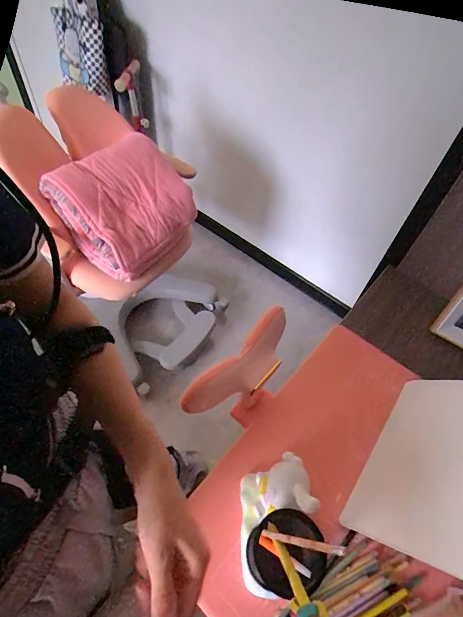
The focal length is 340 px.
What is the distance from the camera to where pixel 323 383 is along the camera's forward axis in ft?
2.061

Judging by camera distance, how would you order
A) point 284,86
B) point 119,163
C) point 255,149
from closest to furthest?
1. point 284,86
2. point 119,163
3. point 255,149

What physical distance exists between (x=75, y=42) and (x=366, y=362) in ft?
5.212

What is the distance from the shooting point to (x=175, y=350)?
4.910 ft

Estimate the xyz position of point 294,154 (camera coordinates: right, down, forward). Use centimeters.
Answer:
(19.3, -47.2, 103.6)

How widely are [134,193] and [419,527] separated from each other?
91.4cm

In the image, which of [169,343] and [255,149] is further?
[169,343]

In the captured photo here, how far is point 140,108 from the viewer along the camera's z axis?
141.8 centimetres

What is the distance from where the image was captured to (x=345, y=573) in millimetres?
417

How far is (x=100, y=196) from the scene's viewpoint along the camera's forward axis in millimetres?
872

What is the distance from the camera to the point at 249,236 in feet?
5.729

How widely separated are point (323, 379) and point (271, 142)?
0.780m

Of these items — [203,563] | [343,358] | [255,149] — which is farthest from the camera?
[255,149]

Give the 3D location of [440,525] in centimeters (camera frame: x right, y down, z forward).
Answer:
(23.3, 24.2, 37.8)

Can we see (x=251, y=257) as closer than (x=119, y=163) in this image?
No

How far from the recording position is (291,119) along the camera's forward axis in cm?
82.1

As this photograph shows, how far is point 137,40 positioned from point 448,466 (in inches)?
66.93

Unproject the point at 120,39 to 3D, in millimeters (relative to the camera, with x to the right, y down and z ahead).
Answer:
(-411, -998, 1258)

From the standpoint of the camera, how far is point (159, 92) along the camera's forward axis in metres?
1.506

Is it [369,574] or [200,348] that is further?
[200,348]

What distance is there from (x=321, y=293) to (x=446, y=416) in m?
1.154

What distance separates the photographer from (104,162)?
0.917m

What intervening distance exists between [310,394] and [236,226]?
1.306 m
